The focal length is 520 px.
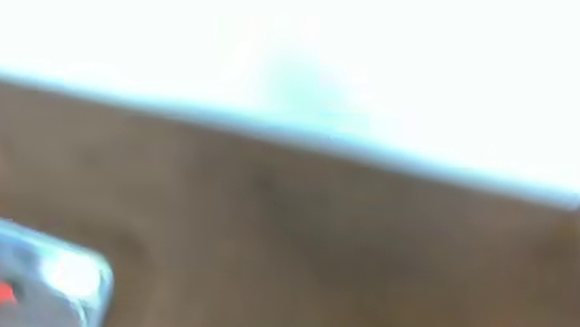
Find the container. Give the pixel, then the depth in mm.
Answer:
[83,287], 538 mm

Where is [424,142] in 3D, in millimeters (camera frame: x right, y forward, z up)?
(175, 722, 26)

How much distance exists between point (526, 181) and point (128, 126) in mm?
557

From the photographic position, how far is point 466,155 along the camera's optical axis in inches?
29.10

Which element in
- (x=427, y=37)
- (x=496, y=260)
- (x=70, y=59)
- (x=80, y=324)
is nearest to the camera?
(x=80, y=324)

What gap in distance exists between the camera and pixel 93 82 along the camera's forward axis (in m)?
0.662

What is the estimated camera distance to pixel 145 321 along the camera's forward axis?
54.0 centimetres

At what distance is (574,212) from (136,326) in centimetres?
64.0

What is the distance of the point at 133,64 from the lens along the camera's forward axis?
0.633m

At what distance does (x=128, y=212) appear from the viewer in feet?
1.984

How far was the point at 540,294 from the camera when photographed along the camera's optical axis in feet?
2.335

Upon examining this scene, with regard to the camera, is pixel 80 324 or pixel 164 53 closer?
pixel 80 324

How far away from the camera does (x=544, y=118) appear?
0.671 m

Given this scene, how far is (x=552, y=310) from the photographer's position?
0.702 metres

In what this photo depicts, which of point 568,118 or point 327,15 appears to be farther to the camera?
point 568,118

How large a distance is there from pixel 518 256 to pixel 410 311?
192 mm

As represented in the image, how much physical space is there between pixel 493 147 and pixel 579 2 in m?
0.226

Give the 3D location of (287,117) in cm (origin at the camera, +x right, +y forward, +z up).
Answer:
(-0.5, 69.6, 6.0)
